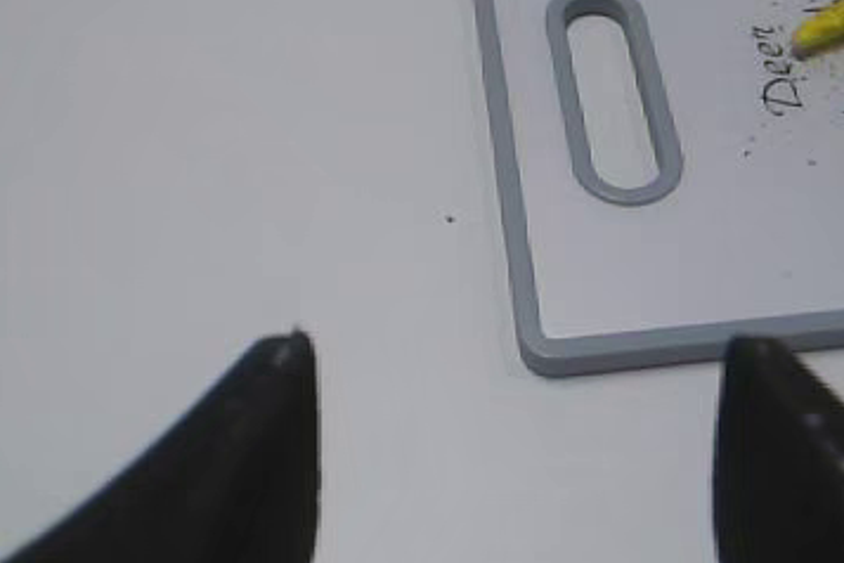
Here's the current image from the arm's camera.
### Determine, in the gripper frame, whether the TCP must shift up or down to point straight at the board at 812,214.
You'd move down.

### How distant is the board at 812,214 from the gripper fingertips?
The gap is 0.30m.

